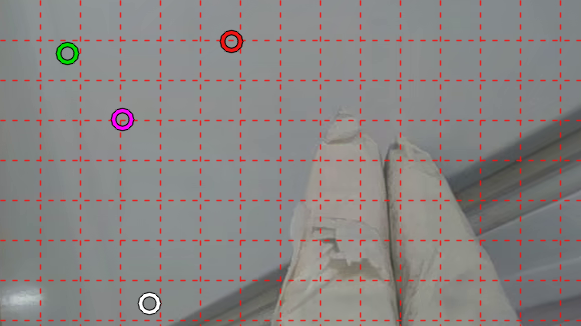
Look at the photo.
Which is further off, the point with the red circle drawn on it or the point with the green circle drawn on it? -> The point with the green circle drawn on it
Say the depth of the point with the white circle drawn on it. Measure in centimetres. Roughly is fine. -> 21 cm
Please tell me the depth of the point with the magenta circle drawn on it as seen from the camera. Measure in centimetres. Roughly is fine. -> 23 cm
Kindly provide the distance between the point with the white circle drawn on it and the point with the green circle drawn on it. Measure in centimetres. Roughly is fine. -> 11 cm
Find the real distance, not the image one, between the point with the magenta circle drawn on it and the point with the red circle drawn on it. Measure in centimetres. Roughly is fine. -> 6 cm
